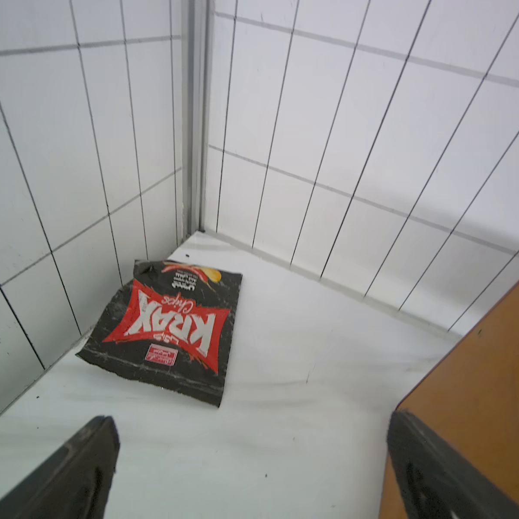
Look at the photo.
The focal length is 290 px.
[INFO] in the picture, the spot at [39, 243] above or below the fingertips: above
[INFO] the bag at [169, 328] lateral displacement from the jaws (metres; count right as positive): -0.08
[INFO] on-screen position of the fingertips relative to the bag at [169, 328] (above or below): below
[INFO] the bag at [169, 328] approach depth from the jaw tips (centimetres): 21
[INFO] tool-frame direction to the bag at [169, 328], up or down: down
